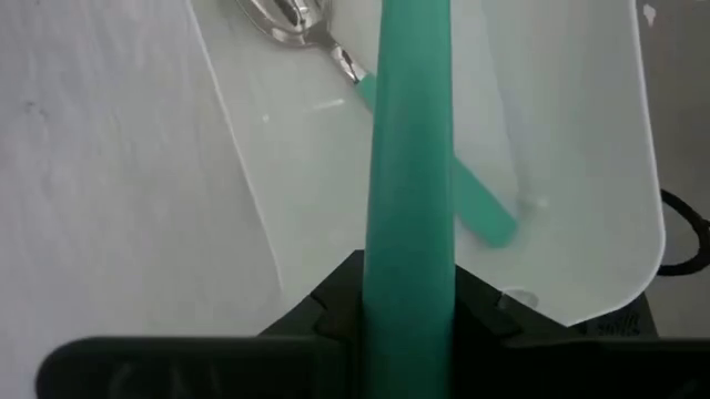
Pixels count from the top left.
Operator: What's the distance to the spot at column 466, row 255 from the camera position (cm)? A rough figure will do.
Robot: 19 cm
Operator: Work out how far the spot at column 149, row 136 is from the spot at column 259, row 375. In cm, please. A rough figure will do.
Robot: 18 cm
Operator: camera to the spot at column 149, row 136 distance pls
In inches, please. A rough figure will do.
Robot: 7 in
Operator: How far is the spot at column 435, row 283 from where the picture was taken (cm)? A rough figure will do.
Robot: 7 cm
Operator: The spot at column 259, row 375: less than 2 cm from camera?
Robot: No
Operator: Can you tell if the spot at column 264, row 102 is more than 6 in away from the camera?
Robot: Yes
